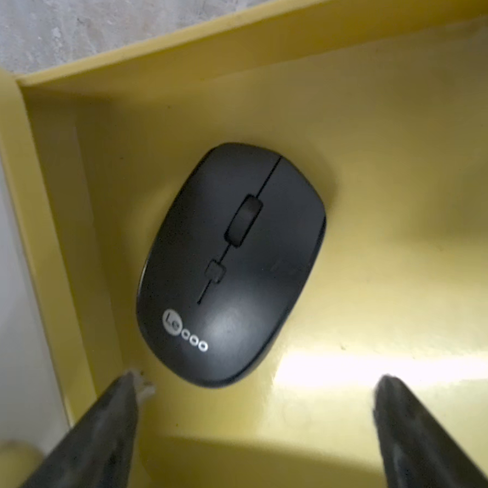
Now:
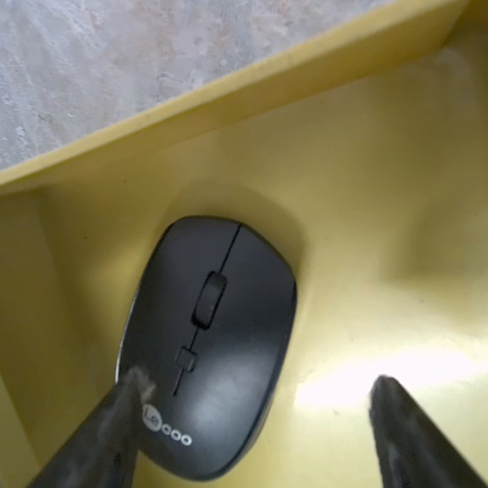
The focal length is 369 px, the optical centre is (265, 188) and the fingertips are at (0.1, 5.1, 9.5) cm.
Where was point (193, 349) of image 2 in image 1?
[222, 262]
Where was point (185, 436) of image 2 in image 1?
[202, 342]
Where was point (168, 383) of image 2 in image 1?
[194, 291]
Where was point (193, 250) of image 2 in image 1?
[232, 174]
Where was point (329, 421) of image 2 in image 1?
[334, 353]
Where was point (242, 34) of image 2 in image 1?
out of view
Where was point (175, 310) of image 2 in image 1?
[208, 227]
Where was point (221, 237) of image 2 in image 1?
[262, 164]
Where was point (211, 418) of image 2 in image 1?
[230, 329]
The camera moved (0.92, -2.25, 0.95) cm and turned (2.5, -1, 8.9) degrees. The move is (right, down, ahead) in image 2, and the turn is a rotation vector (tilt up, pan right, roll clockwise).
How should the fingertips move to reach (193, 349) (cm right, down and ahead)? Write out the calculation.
In image 1: (222, 262)
Lens distortion: small, but non-square pixels can throw off triangulation
Depth by eye ≈ 13.7 cm
Right of the camera ≈ -2.7 cm
Down from the camera ≈ 5.6 cm
Offset = (right, down, depth) - fingertips = (-2.7, 5.6, 13.7) - (0.1, 5.1, 9.5) = (-2.8, 0.5, 4.2) cm
Would closing now pinch that exact spot? no
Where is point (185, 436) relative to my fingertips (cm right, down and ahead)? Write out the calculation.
In image 1: (202, 342)
Lens distortion: small
Without the rotation = (202, 342) rotated by (-2.5, 1, -8.9) degrees = (234, 368)
Parallax in y = 368 - 436 = -68 px
Pixels from centre = 368 - 188 = 180 px
Depth = (focal length * move down - pixels from centre * move ahead) / parallax = (369 * (-2.25) - 180 * 0.95) / (-68) = (-830.25 - 171) / (-68) = -1001.25 / (-68) = 14.7 cm
Right of the camera ≈ -3.2 cm
Down from the camera ≈ 9.2 cm
Offset = (right, down, depth) - fingertips = (-3.2, 9.2, 14.7) - (0.1, 5.1, 9.5) = (-3.3, 4.1, 5.2) cm
Would closing now pinch that exact spot? no
